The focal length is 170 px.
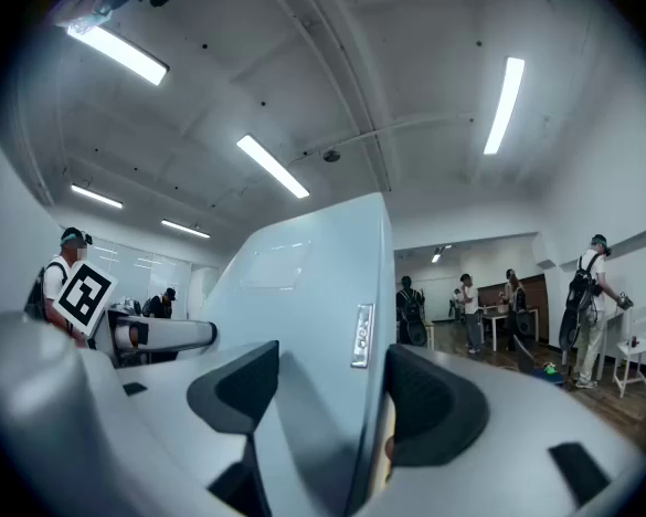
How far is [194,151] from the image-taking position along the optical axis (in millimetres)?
2287

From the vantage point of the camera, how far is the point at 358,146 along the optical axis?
2337 millimetres

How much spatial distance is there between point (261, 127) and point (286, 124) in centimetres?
39.0

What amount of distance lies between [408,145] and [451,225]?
1571mm

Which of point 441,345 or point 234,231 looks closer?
point 441,345

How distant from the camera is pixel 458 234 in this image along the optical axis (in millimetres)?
2372

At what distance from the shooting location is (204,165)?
262.9 centimetres

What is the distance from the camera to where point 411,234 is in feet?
9.133

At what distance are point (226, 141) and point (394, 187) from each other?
320.2 cm

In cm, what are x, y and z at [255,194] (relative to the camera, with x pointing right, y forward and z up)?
(-158.2, 365.6, 148.1)

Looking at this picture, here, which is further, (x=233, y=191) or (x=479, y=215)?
(x=233, y=191)

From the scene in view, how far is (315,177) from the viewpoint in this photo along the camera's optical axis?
3.108 metres

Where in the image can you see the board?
(300, 310)

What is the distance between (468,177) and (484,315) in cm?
305.5

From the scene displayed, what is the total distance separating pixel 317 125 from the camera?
6.664 feet

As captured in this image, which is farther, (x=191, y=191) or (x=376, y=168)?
(x=191, y=191)

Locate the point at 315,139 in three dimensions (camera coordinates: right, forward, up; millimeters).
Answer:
(-141, 2279, 1837)

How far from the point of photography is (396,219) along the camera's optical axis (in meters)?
2.971
